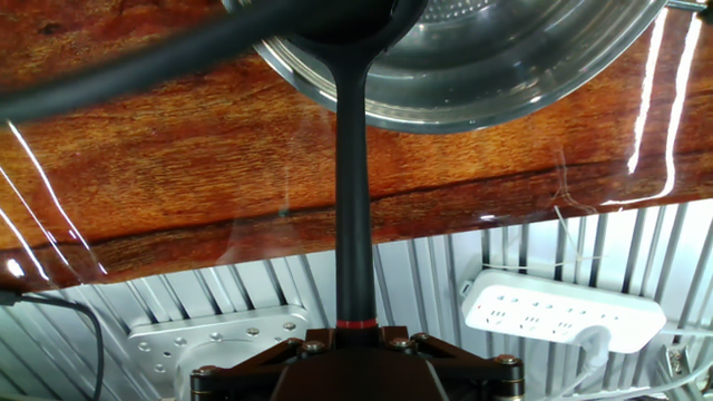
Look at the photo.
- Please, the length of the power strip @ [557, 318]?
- approximately 9.6 inches
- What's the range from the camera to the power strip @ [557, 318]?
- approximately 23.2 inches
